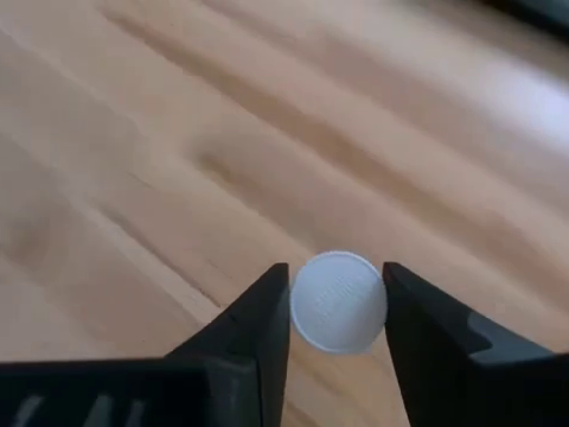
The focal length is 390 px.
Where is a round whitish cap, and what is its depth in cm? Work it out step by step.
Location: (339, 291)
Edge pixels: (339, 252), (339, 352)
Apparent size = 352 − 252 = 100 px
Physical size ≈ 2.5 cm
Depth = focal length × physical size ÷ apparent size = 390 × 2.5 ÷ 100 = 9.8 cm
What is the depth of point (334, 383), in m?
0.163
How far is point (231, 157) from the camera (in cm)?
20.2
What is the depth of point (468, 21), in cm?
23.4
